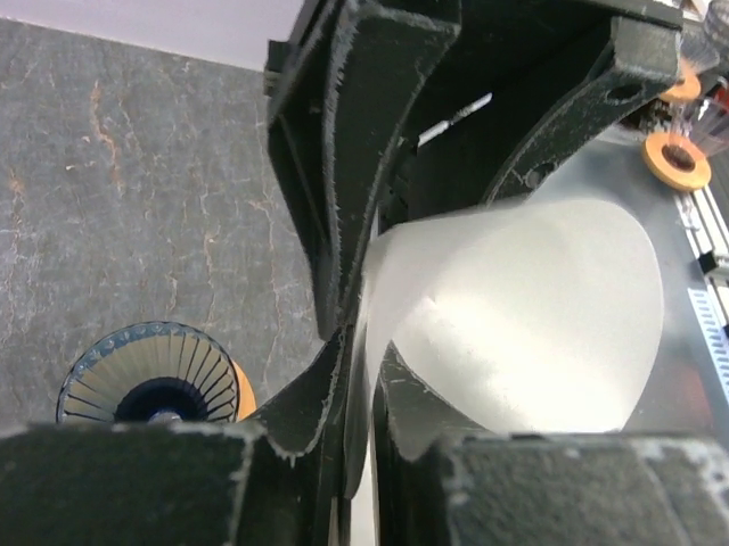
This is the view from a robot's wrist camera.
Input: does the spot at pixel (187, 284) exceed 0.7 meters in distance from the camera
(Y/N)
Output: N
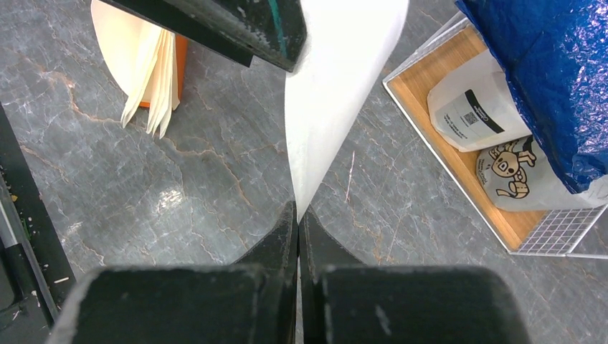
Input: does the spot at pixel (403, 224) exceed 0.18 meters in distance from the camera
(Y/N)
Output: Y
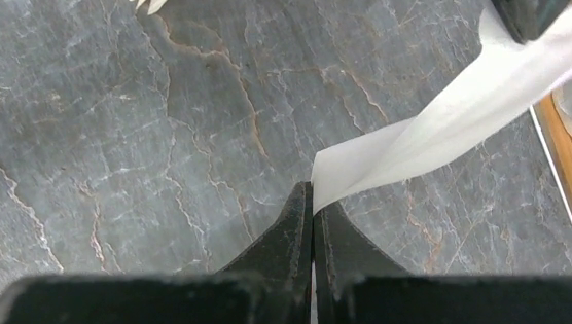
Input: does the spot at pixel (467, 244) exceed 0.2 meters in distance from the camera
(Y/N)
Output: Y
